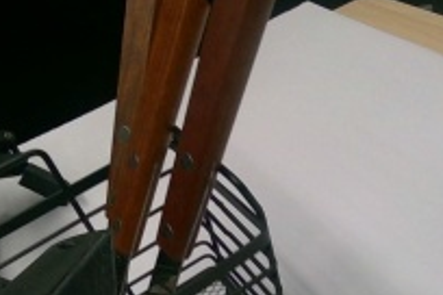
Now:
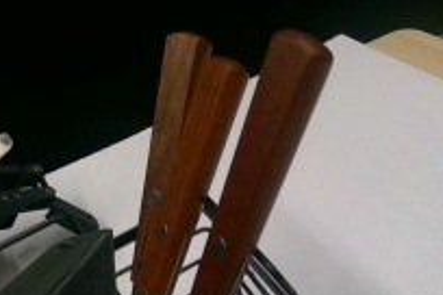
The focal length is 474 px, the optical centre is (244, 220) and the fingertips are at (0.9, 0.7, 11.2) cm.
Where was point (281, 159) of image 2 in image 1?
[239, 68]
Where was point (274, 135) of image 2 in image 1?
[232, 44]
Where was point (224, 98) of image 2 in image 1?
[186, 26]
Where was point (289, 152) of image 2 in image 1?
[248, 61]
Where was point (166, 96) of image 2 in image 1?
[131, 33]
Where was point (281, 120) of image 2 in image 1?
[237, 29]
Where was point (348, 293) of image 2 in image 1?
[320, 240]
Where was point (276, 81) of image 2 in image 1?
out of view
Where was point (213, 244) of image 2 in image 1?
[181, 159]
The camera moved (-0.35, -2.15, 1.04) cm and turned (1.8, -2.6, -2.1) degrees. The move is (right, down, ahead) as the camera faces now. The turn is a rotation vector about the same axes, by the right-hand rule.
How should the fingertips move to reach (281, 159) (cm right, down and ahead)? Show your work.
In image 1: (239, 68)
Lens distortion: small
Without the rotation = (239, 68) rotated by (-1.8, 2.6, 2.1) degrees = (266, 84)
Disparity in y = 84 − 159 = -75 px
Pixels from centre = 84 − 220 = -136 px
Depth = (focal length × move down − pixels from centre × move ahead) / disparity = (474 × (-2.15) − (-136) × 1.04) / (-75) = (-1019.1 − (-141.44)) / (-75) = -877.66 / (-75) = 11.7 cm
Right of the camera = (x − centre x) × depth / focal length = (281 − 244) × 11.7 / 474 = 0.9 cm
Down from the camera = (y − centre y) × depth / focal length = (159 − 220) × 11.7 / 474 = -1.5 cm
Offset = (right, down, depth) − fingertips = (0.9, -1.5, 11.7) − (0.9, 0.7, 11.2) = (0.0, -2.2, 0.5) cm
If I closed now, would that point be between the fingertips? no
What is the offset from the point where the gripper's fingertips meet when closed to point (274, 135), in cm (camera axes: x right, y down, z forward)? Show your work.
In image 1: (232, 44)
Lens distortion: small
Without the rotation = (232, 44) rotated by (-1.8, 2.6, 2.1) degrees = (260, 61)
Disparity in y = 61 − 135 = -74 px
Pixels from centre = 61 − 220 = -159 px
Depth = (focal length × move down − pixels from centre × move ahead) / disparity = (474 × (-2.15) − (-159) × 1.04) / (-74) = (-1019.1 − (-165.36)) / (-74) = -853.74 / (-74) = 11.5 cm
Right of the camera = (x − centre x) × depth / focal length = (274 − 244) × 11.5 / 474 = 0.7 cm
Down from the camera = (y − centre y) × depth / focal length = (135 − 220) × 11.5 / 474 = -2.1 cm
Offset = (right, down, depth) − fingertips = (0.7, -2.1, 11.5) − (0.9, 0.7, 11.2) = (-0.2, -2.8, 0.3) cm
If I closed now, would that point be between the fingertips? no
